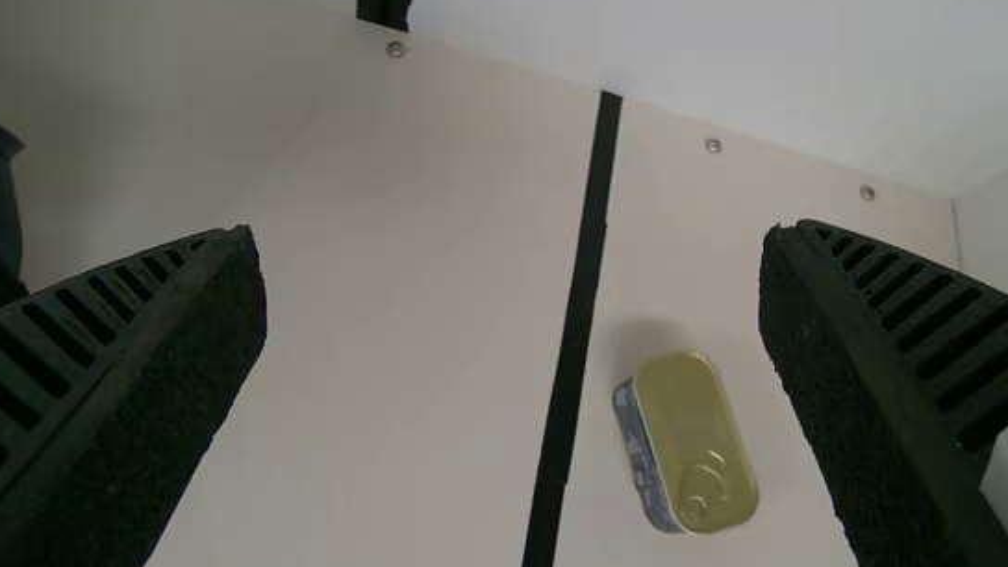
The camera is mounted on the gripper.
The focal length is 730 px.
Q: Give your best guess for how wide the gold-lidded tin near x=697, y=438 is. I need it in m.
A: 0.066 m
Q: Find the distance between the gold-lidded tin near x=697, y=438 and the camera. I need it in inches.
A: 16.5 in
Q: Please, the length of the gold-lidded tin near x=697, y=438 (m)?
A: 0.100 m
